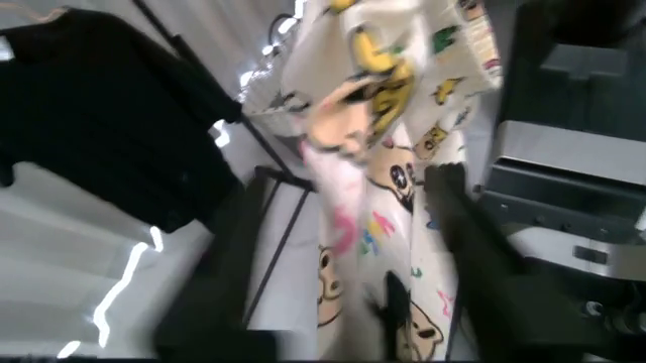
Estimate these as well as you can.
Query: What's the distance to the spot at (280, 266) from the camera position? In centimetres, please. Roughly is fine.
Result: 121
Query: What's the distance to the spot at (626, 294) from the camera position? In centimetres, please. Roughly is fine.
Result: 29
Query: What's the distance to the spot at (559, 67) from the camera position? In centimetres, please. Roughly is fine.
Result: 39
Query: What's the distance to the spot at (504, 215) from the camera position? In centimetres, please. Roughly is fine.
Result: 35
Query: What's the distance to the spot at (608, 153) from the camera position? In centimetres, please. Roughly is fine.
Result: 33
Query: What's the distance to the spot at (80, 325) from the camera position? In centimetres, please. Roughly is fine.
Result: 126
